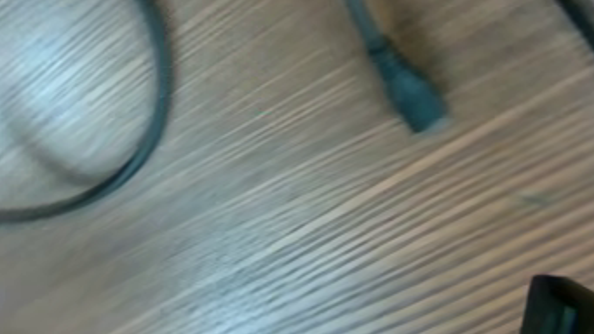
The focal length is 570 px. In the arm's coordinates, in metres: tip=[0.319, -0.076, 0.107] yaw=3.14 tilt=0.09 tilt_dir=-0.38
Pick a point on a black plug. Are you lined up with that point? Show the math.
Black plug: pixel (413, 94)
Spot straight below the gripper: (296, 65)
Offset right in the image ≈ 0.043 m
Offset up in the image ≈ -0.009 m
Image right, in the arm's axes = (cos(yaw), sin(yaw)) = (cos(3.14), sin(3.14)) = (-1.000, 0.002)
Image up, in the arm's axes = (-sin(yaw), cos(yaw)) = (-0.002, -1.000)
Move = offset right × image right + offset up × image up = 0.043 × (-1.000, 0.002) + (-0.009) × (-0.002, -1.000) = (-0.043, 0.009) m
Target = tip + move = (0.319, -0.076) + (-0.043, 0.009) = (0.276, -0.067) m
Distance to move = √((-0.043)² + 0.009²) = 0.044 m
Lined up (within 0.02 m)? 0.044 ≥ 0.02, so no
